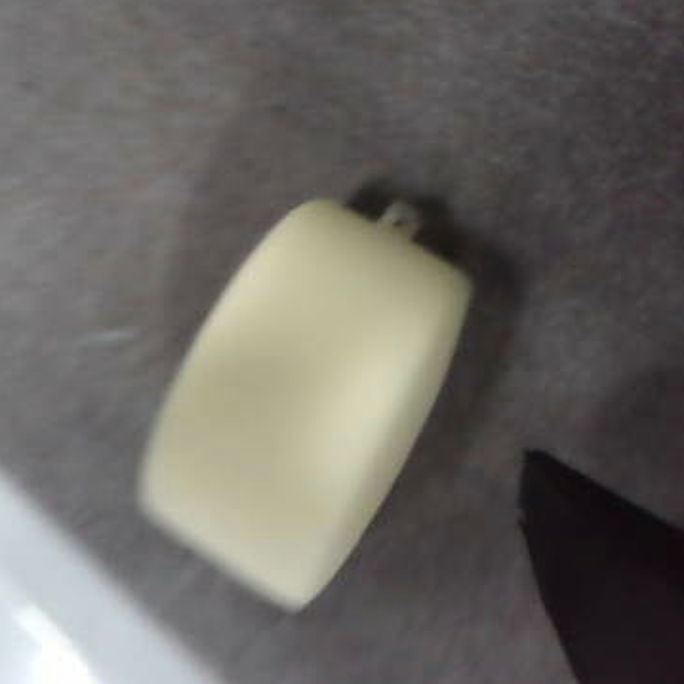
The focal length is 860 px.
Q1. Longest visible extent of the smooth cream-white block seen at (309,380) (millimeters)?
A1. 61

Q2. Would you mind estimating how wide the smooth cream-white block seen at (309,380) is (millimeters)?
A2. 36

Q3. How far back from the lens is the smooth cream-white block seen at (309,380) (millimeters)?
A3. 125

